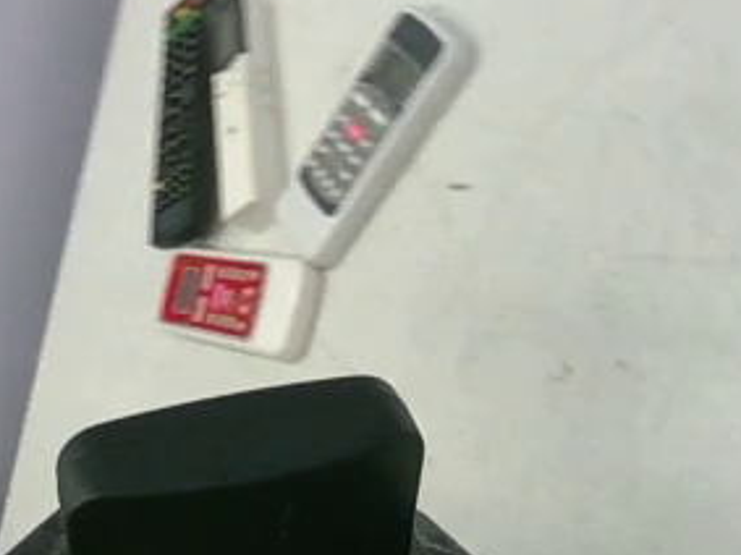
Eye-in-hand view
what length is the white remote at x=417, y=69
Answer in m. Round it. About 0.13m.
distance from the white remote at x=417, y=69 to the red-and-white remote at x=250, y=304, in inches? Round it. The distance is about 6in.
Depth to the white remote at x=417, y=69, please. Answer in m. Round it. It's roughly 0.49m from the lens.
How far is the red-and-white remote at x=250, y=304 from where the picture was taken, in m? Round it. Maybe 0.57m.
